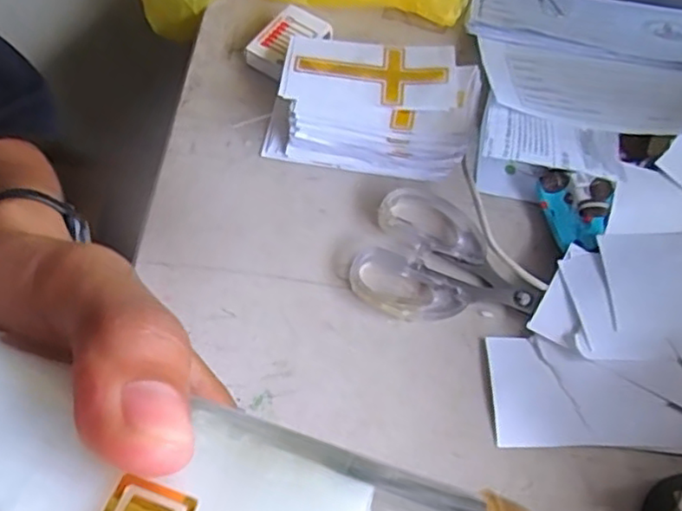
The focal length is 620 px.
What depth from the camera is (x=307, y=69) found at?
1.299 feet

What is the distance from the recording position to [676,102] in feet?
1.36

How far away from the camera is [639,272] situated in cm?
36.1

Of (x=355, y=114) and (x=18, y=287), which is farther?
(x=355, y=114)

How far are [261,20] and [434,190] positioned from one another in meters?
0.18

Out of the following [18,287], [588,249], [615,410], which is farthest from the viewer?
[588,249]

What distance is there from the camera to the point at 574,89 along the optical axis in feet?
1.36

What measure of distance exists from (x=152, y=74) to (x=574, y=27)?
0.43 metres

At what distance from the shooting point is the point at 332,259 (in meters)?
0.37

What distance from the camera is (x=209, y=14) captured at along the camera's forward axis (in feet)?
1.48

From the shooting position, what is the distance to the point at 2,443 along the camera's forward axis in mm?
99

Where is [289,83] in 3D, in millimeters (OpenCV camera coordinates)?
(-33, -106, 387)

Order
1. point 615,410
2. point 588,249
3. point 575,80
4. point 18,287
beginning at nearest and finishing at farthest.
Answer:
1. point 18,287
2. point 615,410
3. point 588,249
4. point 575,80

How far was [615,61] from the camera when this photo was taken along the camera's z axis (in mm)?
445

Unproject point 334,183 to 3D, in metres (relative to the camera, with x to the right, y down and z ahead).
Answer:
(-0.004, -0.045, 0.390)

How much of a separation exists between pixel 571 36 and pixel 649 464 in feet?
0.96

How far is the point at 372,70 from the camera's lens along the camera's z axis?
0.40 m

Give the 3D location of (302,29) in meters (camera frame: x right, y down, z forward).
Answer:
(-0.027, -0.154, 0.430)

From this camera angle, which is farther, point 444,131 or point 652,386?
point 444,131

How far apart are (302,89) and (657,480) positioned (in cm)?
29.1

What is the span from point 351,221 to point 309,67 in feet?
0.34

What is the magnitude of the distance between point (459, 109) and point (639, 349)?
0.17 m

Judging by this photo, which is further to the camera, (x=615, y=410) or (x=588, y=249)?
(x=588, y=249)
